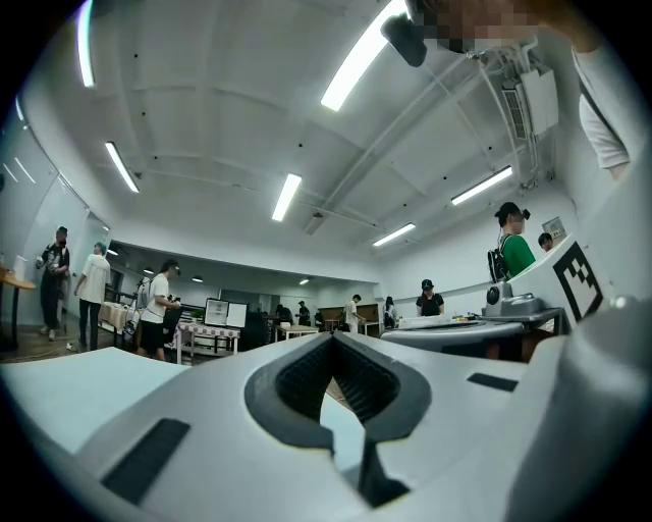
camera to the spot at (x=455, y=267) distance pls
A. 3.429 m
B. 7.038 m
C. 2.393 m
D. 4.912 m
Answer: A
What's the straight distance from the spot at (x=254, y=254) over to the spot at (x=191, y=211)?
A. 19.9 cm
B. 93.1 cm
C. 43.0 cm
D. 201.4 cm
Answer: D
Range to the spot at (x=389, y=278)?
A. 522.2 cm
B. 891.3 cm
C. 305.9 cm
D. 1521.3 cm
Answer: A
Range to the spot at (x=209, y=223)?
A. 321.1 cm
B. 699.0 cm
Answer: A
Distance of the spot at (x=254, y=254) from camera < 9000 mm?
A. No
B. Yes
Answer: B
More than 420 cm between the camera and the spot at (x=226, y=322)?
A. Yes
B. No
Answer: B
